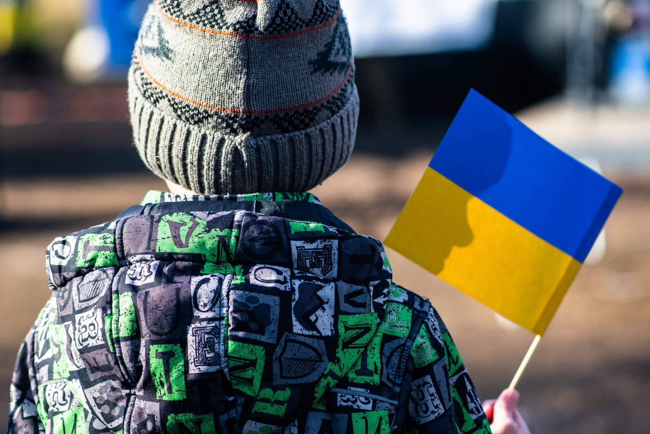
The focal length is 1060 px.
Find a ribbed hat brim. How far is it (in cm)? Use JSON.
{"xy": [240, 153], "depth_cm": 88.9}
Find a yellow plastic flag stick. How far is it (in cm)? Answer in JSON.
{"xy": [524, 362], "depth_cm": 105.1}
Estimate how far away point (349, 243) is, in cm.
85.8
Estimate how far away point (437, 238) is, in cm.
103.6
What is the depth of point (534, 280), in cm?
108.0
